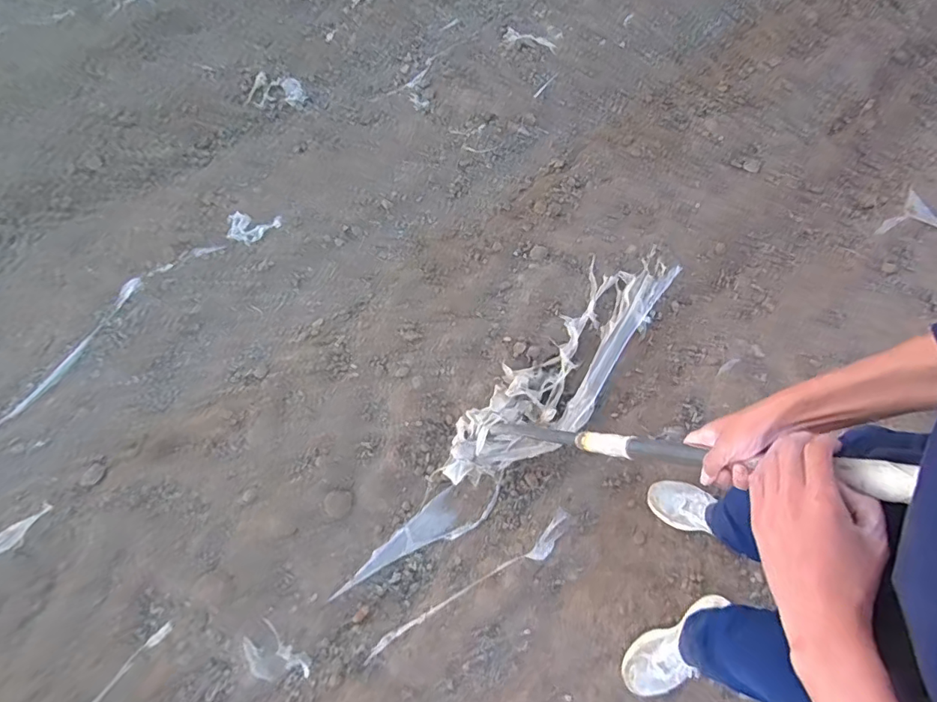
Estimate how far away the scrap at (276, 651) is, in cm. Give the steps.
Endpoints: (262, 620), (310, 665)
Real span ~ 15.8 cm
Span in pixels = sqrt((310 - 262)**2 + (665 - 620)**2) = 66 px
Focal length ~ 500 px
Depth = focal length * real span / span in pixels = 500 * 15.8 / 66 = 119.7 cm
